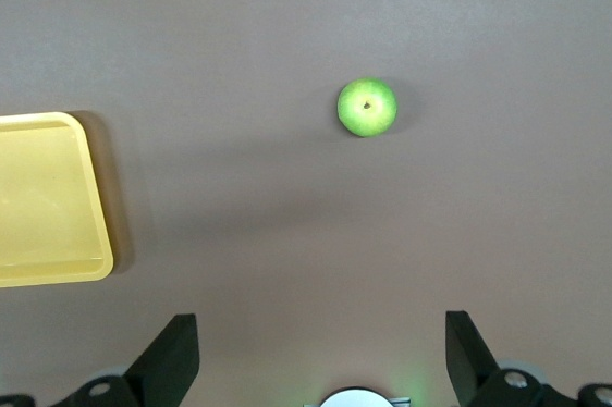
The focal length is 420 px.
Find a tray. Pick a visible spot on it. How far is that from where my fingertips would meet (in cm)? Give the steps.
Where the fingertips would meet: pixel (322, 320), depth ≈ 16.4 cm
Tray: pixel (43, 198), depth ≈ 65.5 cm
Forward = object depth - fingertip depth = 65.5 - 16.4 = 49.1 cm
Right of the fingertips ≈ -47.1 cm
Down from the fingertips ≈ -1.0 cm
Distance = √(forward² + right² + down²) = √(49.1² + (-47.1)² + (-1.0)²) = 68.0 cm
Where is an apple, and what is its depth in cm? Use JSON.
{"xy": [367, 109], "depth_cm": 54.6}
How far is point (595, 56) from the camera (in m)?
0.586
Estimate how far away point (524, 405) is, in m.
0.095
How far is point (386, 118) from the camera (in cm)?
55.1
